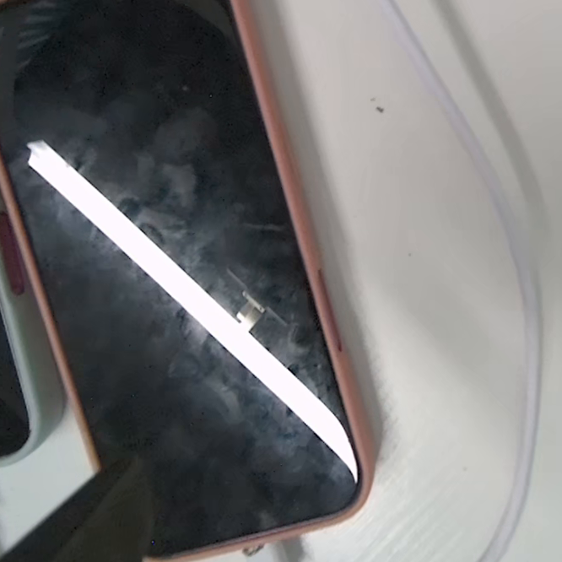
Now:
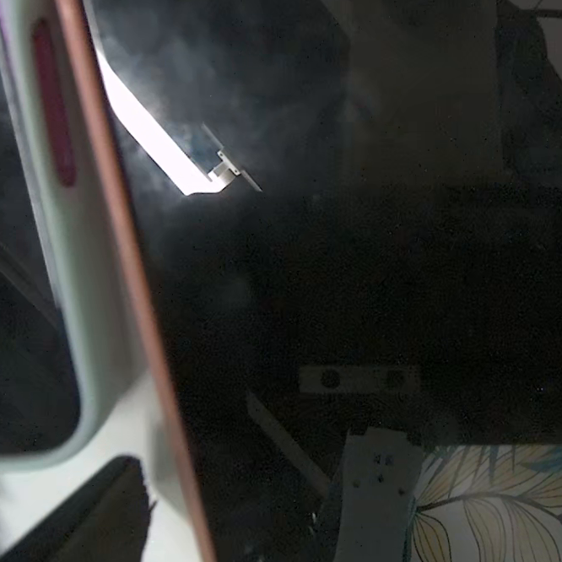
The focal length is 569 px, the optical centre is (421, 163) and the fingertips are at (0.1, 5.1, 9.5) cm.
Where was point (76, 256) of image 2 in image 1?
[23, 331]
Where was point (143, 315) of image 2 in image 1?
[61, 365]
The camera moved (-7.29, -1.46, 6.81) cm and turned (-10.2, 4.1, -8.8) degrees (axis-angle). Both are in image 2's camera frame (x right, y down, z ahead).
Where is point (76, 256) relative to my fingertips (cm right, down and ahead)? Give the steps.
Match in image 1: (23, 331)
Lens distortion: small
Without the rotation = (23, 331) rotated by (10.2, -4.1, 8.8) degrees = (-43, 165)
Disparity in x = -43 − 76 = -119 px
Pixels from centre = -43 − 421 = -464 px
Depth = (focal length × move right − pixels from centre × move ahead) ÷ disparity = (569 × (-7.29) − (-464) × 6.81) ÷ (-119) = (-4148.01 − (-3159.84)) ÷ (-119) = -988.17 ÷ (-119) = 8.3 cm
Right of the camera = (x − centre x) × depth ÷ focal length = (76 − 421) × 8.3 ÷ 569 = -5.0 cm
Down from the camera = (y − centre y) × depth ÷ focal length = (256 − 163) × 8.3 ÷ 569 = 1.4 cm
From the fingertips = (right, down, depth) − fingertips = (-5.0, 1.4, 8.3) − (0.1, 5.1, 9.5) = (-5.1, -3.7, -1.2) cm
Would closing now pinch that exact spot? no
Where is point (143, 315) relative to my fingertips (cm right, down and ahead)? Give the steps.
Match in image 1: (61, 365)
Lens distortion: small
Without the rotation = (61, 365) rotated by (10.2, -4.1, 8.8) degrees = (-3, 204)
Disparity in x = -3 − 143 = -146 px
Pixels from centre = -3 − 421 = -424 px
Depth = (focal length × move right − pixels from centre × move ahead) ÷ disparity = (569 × (-7.29) − (-424) × 6.81) ÷ (-146) = (-4148.01 − (-2887.44)) ÷ (-146) = -1260.57 ÷ (-146) = 8.6 cm
Right of the camera = (x − centre x) × depth ÷ focal length = (143 − 421) × 8.6 ÷ 569 = -4.2 cm
Down from the camera = (y − centre y) × depth ÷ focal length = (315 − 163) × 8.6 ÷ 569 = 2.3 cm
From the fingertips = (right, down, depth) − fingertips = (-4.2, 2.3, 8.6) − (0.1, 5.1, 9.5) = (-4.3, -2.8, -0.9) cm
Would closing now pinch that exact spot? no
